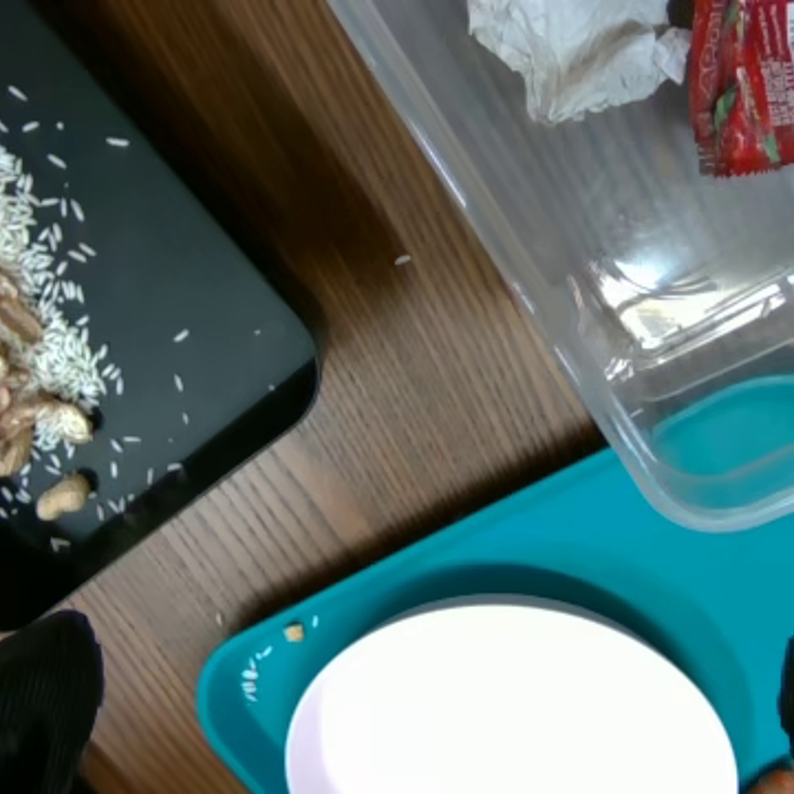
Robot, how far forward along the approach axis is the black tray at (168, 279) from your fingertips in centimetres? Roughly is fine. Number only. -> 18
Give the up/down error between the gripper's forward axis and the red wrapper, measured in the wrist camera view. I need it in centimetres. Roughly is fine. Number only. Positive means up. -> 7
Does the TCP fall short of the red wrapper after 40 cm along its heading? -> nope
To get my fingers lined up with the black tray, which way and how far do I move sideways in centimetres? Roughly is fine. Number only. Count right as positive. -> -10
